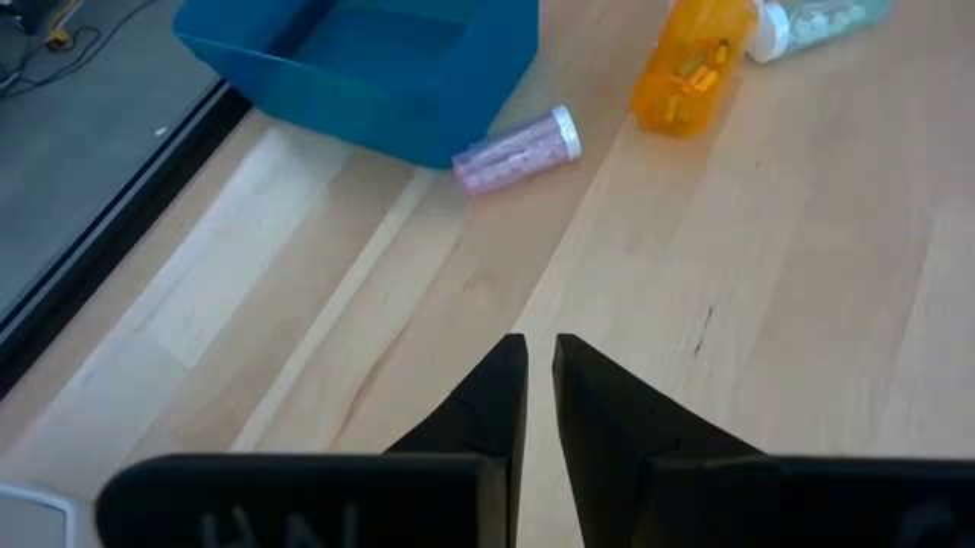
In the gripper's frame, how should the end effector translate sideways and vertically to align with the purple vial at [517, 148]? right 0.2 centimeters; up 3.3 centimeters
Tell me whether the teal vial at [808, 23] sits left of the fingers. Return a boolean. false
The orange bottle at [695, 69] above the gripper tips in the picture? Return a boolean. true
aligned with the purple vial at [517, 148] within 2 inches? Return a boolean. true
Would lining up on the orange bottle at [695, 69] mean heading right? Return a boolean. true
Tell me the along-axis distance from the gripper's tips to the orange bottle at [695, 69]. roughly 15.8 centimeters
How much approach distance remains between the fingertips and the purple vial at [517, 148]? roughly 15.5 centimeters
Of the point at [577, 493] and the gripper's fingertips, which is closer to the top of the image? the gripper's fingertips
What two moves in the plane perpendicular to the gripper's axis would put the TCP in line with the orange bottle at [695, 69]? right 8.6 centimeters; up 7.0 centimeters
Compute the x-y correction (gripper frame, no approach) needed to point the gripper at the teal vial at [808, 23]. right 14.8 centimeters; up 9.3 centimeters
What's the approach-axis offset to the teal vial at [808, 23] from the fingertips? roughly 17.8 centimeters
